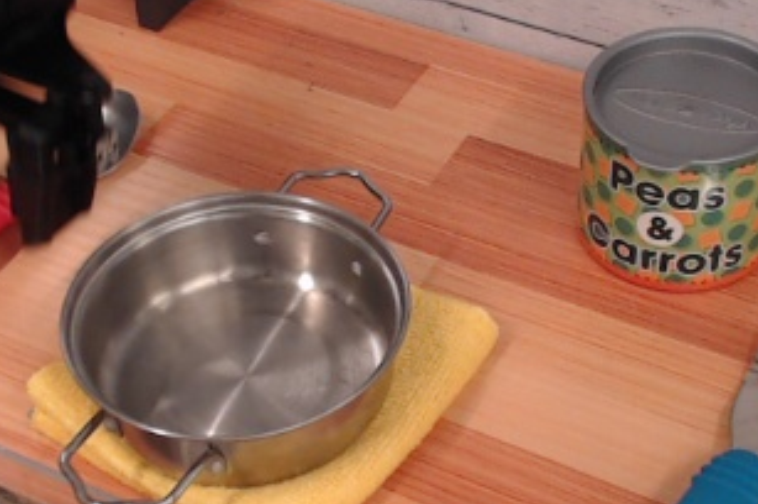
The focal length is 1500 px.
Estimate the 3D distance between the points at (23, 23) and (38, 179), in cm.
4.7
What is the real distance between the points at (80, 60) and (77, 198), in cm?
5.6
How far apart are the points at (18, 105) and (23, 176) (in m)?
0.02
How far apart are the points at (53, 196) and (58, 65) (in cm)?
4.1
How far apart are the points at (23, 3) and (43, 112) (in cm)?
3.3
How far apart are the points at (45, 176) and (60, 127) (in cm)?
1.6
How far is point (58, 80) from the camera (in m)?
0.44
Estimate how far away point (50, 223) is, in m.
0.47
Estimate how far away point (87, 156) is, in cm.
45.3
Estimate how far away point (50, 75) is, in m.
0.44
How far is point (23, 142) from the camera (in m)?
0.45
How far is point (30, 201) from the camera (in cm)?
46.4
